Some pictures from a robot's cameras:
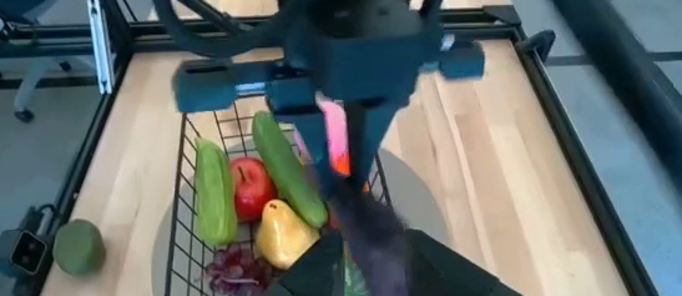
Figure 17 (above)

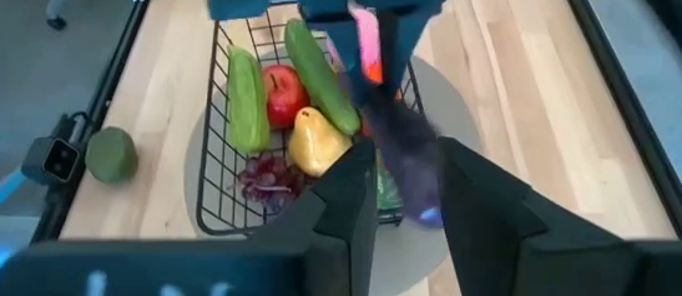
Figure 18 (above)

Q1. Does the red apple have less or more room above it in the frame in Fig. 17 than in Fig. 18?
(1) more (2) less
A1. 1

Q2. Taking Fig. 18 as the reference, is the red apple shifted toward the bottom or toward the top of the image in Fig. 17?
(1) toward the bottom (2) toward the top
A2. 1

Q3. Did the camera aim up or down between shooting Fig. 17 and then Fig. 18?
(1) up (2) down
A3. 2

